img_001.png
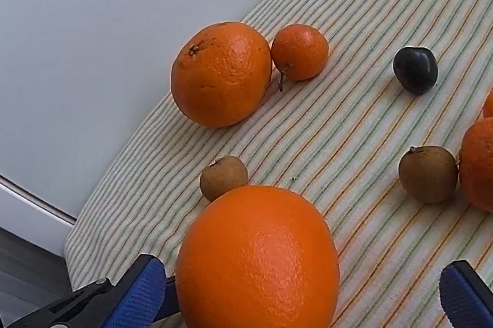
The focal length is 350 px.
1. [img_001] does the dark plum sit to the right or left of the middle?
right
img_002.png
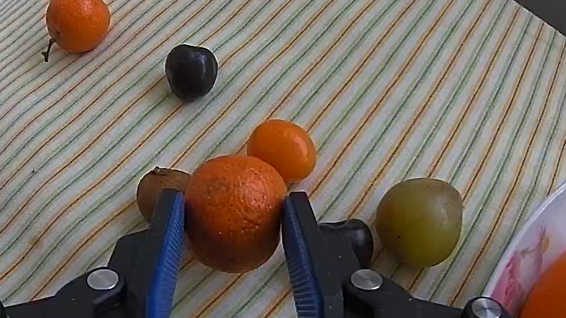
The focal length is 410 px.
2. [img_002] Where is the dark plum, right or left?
left
